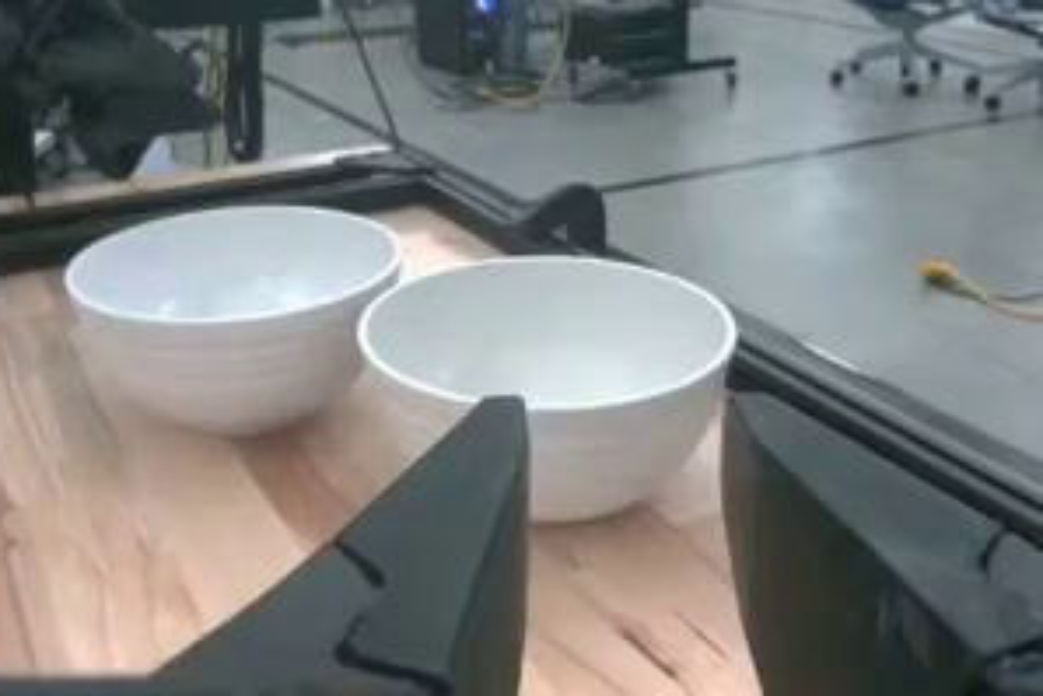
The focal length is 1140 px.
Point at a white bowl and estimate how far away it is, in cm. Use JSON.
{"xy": [593, 337], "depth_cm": 51.4}
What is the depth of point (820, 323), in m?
2.608
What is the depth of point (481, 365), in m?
0.508
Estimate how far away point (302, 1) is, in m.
1.278
